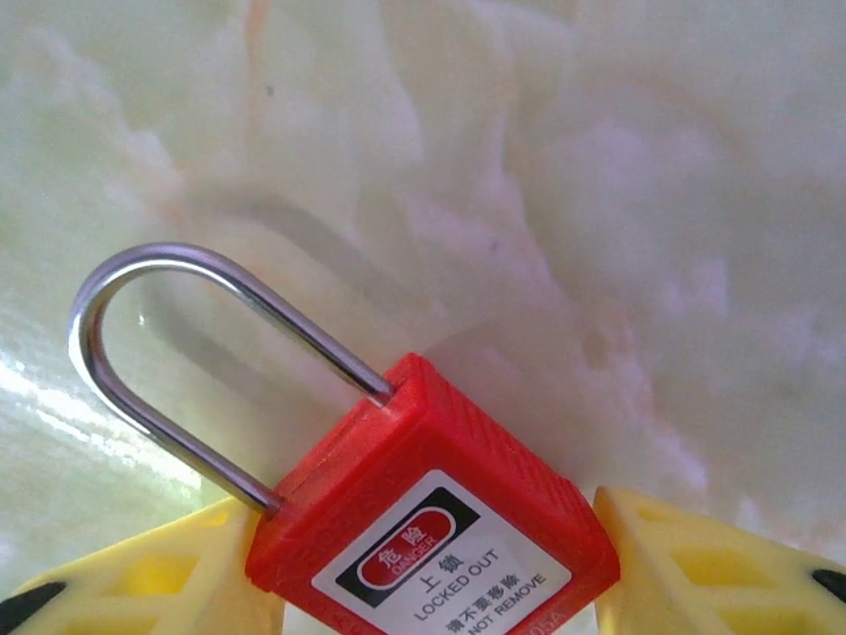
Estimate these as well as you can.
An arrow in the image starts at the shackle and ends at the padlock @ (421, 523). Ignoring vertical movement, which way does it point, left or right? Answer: right
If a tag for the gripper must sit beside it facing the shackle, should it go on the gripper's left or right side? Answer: left
